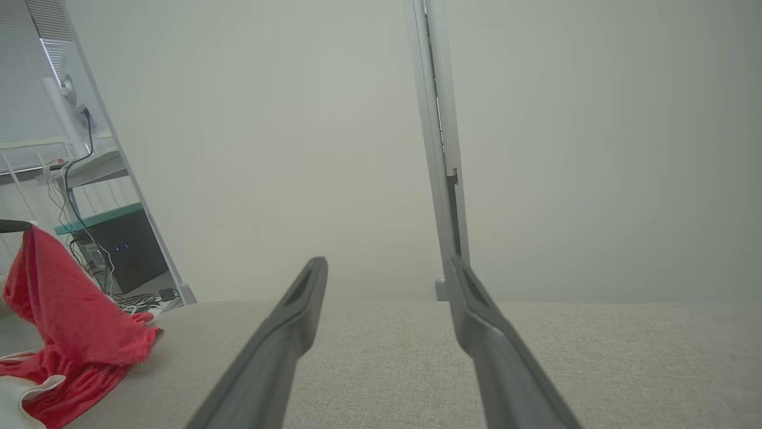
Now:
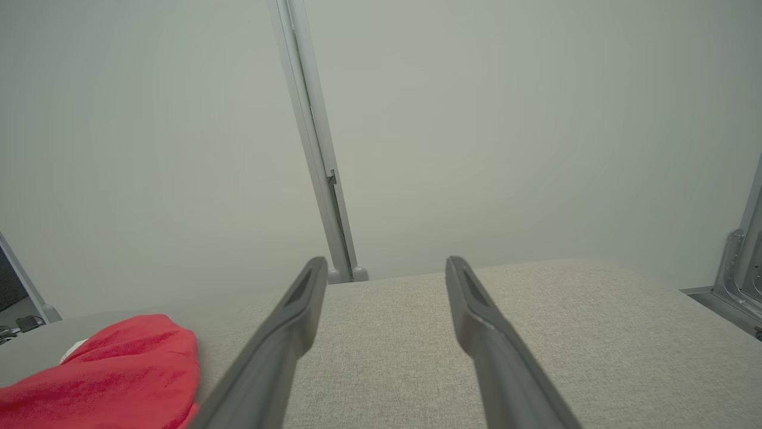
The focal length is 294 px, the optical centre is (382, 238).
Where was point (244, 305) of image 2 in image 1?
[366, 315]
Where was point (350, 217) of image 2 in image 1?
[469, 222]
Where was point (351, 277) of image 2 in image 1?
hidden
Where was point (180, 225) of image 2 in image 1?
[297, 220]
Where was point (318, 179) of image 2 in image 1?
[437, 178]
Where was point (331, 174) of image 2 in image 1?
[452, 173]
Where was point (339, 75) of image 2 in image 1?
[474, 60]
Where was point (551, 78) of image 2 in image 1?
out of view
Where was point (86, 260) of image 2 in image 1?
[216, 245]
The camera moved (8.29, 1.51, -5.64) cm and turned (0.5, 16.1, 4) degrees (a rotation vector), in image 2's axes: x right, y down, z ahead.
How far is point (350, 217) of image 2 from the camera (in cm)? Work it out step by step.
Match in image 1: (469, 222)
Lens distortion: small
Without the rotation = (469, 222) rotated by (-0.5, -16.1, -4) degrees = (383, 222)
Shift in x = 383 - 350 = 33 px
Pixels from centre = 383 - 382 = 1 px
Depth = (focal length × move right - pixels from centre × move ahead) / shift = (294 × 8.29 - 1 × (-5.64)) / 33 = (2437.26 - (-5.64)) / 33 = 2442.9 / 33 = 74.0 cm
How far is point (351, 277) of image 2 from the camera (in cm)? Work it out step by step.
Match in image 1: hidden, so can't triangulate
Estimated depth ≈ 82.6 cm
